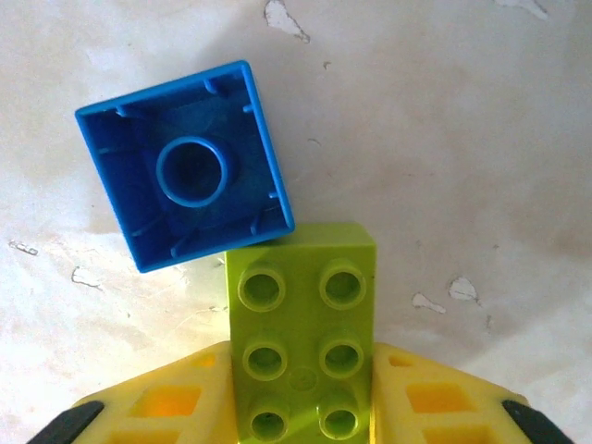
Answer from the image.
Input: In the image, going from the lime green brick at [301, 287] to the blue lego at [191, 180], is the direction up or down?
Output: up
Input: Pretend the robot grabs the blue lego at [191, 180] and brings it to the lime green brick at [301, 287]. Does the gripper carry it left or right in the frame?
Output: right
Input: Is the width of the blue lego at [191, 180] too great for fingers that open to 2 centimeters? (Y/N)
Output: Y
